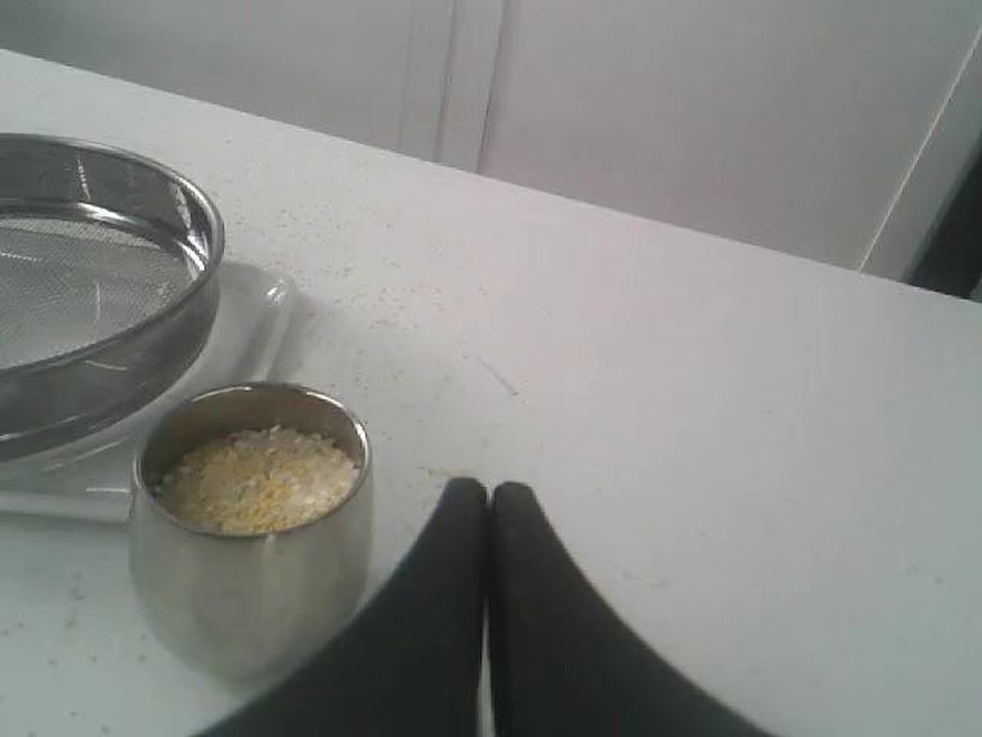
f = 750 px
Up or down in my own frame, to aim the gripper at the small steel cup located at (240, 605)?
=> down
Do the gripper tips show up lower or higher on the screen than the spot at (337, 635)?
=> higher
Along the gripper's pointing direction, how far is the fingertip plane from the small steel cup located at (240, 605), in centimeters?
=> 7.5
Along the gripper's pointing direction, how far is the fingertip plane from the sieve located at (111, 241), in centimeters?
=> 32.9
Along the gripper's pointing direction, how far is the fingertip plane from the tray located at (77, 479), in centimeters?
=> 16.5
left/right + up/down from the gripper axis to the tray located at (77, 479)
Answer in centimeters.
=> left: 16.1 / down: 8.8
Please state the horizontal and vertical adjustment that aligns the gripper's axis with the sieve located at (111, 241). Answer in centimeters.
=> left: 21.2 / down: 3.0
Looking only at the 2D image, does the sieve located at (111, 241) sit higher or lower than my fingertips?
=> higher
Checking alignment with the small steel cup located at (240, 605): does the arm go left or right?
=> left
